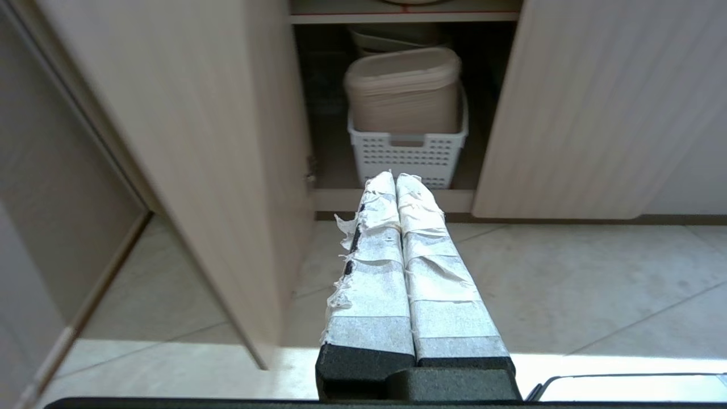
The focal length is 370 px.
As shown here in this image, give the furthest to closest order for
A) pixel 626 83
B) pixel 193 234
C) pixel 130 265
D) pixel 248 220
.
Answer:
pixel 130 265, pixel 626 83, pixel 248 220, pixel 193 234

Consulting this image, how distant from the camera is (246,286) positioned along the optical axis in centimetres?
53.6

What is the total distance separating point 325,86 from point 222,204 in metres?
0.93

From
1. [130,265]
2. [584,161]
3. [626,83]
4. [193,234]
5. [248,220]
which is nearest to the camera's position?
[193,234]

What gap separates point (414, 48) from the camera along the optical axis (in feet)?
2.83

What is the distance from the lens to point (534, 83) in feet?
2.18

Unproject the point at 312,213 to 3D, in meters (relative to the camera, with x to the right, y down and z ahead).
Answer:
(-0.133, 0.015, 0.927)

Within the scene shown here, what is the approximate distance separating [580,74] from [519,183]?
0.27 metres

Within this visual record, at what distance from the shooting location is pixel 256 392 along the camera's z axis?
702mm

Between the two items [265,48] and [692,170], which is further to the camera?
[692,170]

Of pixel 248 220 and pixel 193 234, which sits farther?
pixel 248 220

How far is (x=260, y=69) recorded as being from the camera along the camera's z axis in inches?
21.81

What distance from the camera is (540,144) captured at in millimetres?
762

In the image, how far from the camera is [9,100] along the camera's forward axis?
645mm

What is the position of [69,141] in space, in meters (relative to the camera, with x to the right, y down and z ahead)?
(-0.629, -0.141, 0.774)

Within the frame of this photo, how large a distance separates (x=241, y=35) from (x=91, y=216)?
627 mm

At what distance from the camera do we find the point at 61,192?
754 mm

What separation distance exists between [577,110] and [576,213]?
305 mm

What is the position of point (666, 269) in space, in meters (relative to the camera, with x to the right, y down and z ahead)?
(0.704, 0.145, 0.854)

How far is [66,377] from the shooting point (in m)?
0.73

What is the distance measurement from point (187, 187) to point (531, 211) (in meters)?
0.79

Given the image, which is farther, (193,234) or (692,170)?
(692,170)

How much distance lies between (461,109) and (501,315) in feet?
1.55
